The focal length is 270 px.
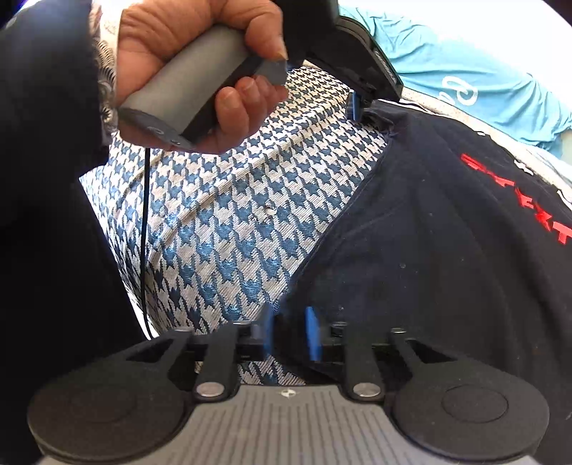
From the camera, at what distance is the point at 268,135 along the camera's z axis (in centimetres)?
29.8

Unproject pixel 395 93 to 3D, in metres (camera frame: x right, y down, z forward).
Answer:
(0.084, -0.121, 0.170)

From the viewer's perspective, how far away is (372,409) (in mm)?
49

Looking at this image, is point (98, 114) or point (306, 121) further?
point (306, 121)

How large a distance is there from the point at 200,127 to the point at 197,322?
0.13 m

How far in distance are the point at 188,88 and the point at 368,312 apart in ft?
0.54

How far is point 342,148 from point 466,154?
189mm

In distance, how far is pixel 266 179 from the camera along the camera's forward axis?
0.799 feet

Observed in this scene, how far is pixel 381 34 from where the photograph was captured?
1.306 ft

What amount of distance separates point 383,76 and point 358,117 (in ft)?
0.26

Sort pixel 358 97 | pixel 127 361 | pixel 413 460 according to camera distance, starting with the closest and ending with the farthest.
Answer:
pixel 413 460 → pixel 127 361 → pixel 358 97

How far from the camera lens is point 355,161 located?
0.28 m

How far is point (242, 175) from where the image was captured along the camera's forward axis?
0.24m

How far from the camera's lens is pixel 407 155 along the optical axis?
11.07 inches

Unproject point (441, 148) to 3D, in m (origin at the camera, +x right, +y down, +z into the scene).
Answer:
(0.208, -0.135, 0.299)

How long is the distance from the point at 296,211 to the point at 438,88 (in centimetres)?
44.4

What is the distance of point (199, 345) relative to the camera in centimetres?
8.1

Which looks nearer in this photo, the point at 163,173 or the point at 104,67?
the point at 104,67

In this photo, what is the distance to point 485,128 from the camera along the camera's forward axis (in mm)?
364

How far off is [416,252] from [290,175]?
0.444 feet

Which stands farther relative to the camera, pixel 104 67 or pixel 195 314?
pixel 195 314

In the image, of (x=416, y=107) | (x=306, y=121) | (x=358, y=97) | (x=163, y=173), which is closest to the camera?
(x=358, y=97)

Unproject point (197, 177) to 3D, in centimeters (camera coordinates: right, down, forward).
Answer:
(-8.5, -6.7, 23.9)
